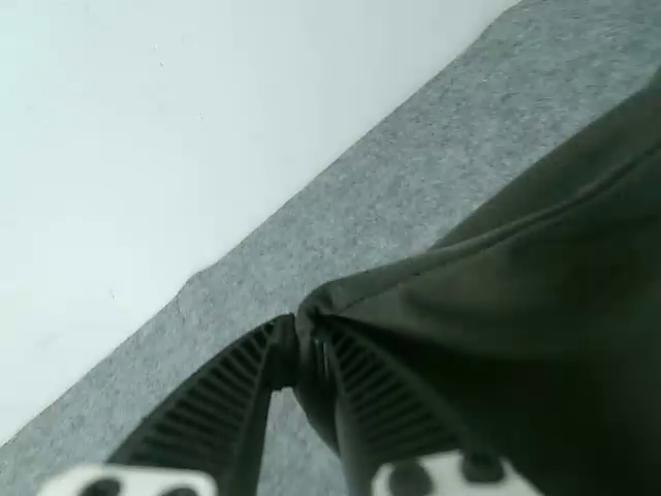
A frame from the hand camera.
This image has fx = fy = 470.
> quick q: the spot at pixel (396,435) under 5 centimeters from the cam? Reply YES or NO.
NO
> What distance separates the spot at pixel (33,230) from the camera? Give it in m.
about 0.420 meters
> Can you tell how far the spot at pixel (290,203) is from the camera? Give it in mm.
about 497 millimeters
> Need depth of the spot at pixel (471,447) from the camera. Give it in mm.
about 81 millimeters
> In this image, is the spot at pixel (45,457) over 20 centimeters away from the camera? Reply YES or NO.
YES
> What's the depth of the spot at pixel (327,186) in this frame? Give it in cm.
about 47.8 centimeters
